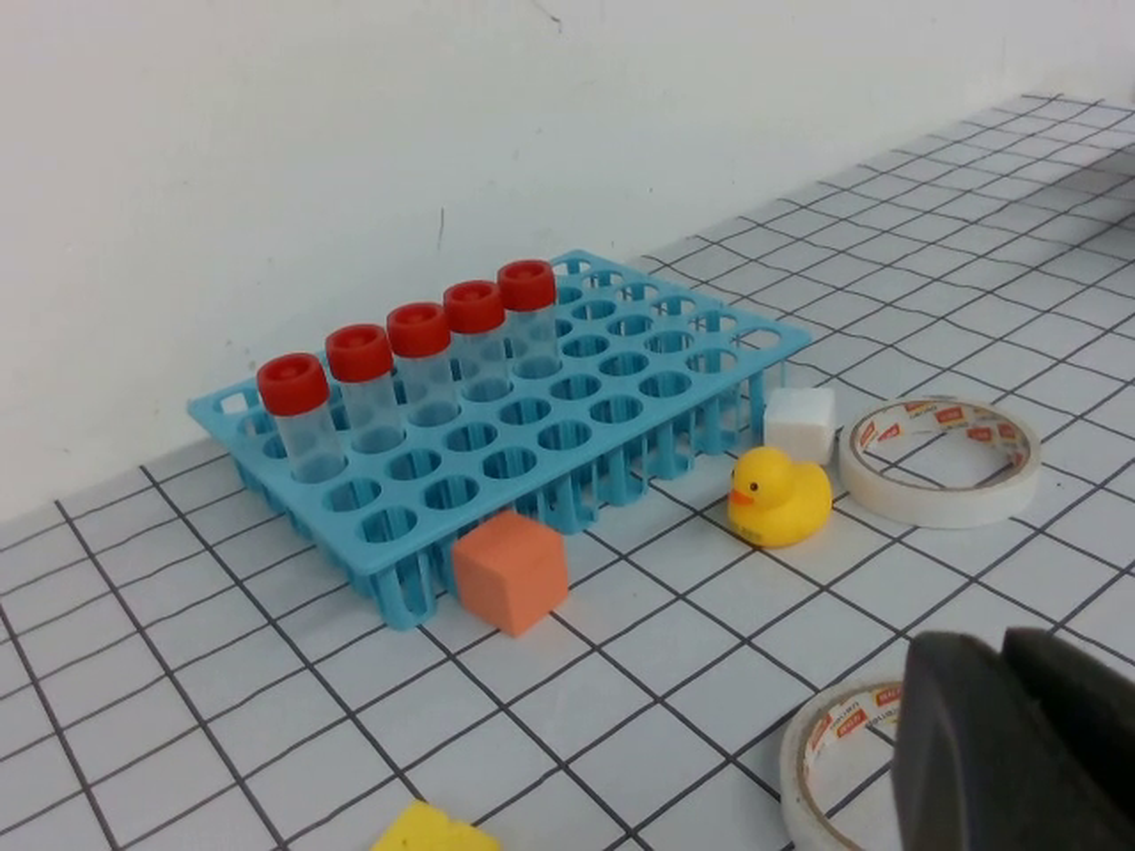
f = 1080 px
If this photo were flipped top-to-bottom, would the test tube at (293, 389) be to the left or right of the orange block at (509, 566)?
left

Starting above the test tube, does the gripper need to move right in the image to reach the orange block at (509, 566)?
yes

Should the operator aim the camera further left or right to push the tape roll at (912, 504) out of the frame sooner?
left

